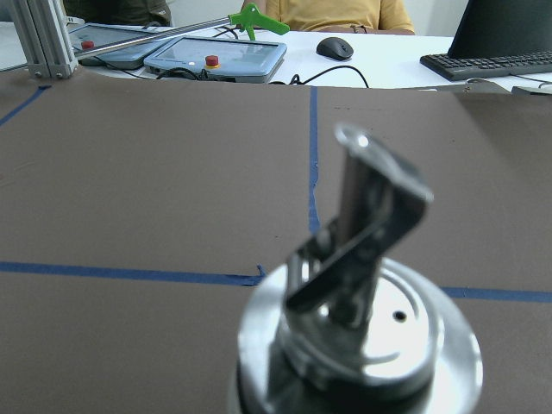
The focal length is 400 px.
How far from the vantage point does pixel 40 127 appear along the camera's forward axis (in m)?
0.500

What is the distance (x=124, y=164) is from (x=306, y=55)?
2.436 ft

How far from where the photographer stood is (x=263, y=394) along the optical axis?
161mm

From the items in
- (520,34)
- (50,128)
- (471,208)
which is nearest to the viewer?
(471,208)

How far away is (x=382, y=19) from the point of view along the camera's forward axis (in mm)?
1407

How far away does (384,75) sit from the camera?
37.32 inches

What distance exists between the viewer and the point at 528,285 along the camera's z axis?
1.033ft

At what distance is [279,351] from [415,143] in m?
0.385

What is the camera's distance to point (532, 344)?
0.273m

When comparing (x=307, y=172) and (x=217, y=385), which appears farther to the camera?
(x=307, y=172)

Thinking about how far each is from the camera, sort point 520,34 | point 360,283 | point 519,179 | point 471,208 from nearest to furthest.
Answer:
1. point 360,283
2. point 471,208
3. point 519,179
4. point 520,34

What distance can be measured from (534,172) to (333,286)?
1.306 feet

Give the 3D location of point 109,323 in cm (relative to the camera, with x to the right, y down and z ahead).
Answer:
(-11.7, 8.3, 27.8)

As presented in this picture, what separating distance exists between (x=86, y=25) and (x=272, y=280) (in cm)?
119.9

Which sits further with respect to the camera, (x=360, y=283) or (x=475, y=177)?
(x=475, y=177)

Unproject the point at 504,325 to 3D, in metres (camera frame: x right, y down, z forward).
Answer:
(0.163, 0.086, 0.285)

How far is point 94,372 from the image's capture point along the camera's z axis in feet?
0.821

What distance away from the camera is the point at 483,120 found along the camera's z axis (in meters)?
0.544

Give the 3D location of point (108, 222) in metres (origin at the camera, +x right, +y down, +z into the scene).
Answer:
(-0.153, 0.016, 0.362)

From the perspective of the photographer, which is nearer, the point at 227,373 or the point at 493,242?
the point at 227,373

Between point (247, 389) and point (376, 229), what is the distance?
87 millimetres

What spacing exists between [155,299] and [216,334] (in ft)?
0.183

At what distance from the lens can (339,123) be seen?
52.6 centimetres
